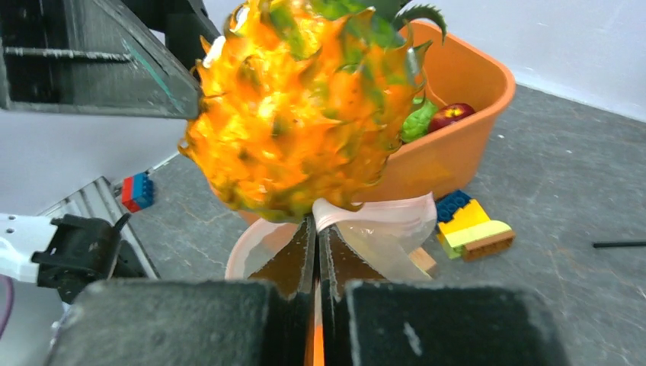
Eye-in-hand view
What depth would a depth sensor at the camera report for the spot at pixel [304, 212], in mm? 136
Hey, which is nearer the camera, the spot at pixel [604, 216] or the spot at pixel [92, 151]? spot at pixel [604, 216]
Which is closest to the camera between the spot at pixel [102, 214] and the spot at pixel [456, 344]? spot at pixel [456, 344]
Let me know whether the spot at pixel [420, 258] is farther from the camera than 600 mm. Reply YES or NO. NO
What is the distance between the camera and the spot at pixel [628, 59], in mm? 509
